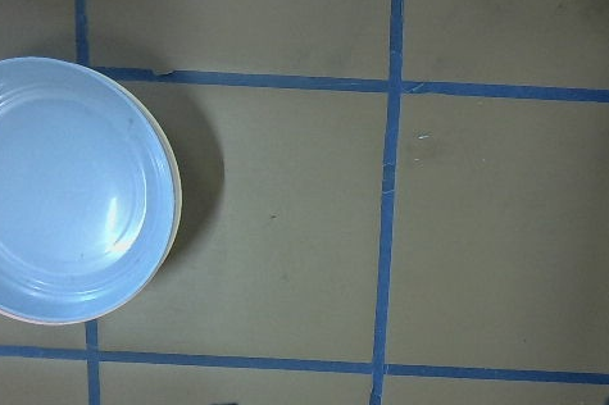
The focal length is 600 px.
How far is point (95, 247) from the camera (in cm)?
48.6
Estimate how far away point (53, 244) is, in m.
0.485
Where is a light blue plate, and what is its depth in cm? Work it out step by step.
Location: (71, 200)
Endpoints: (71, 64), (71, 322)
Apparent size = 322 - 64 = 258 px
Actual size: about 19.7 cm
Distance from the camera = focal length * actual size / apparent size = 600 * 19.7 / 258 = 45.8 cm
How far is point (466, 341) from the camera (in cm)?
50.9
